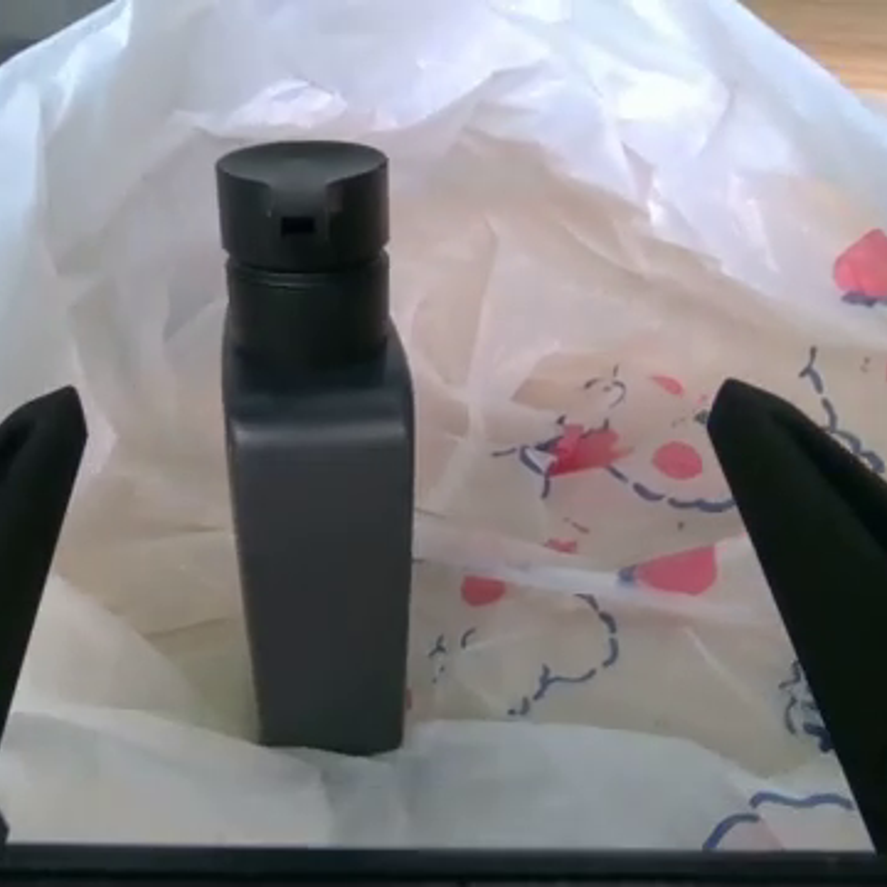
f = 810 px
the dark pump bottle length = 13 centimeters
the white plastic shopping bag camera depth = 26 centimeters
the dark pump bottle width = 3 centimeters
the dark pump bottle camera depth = 15 centimeters
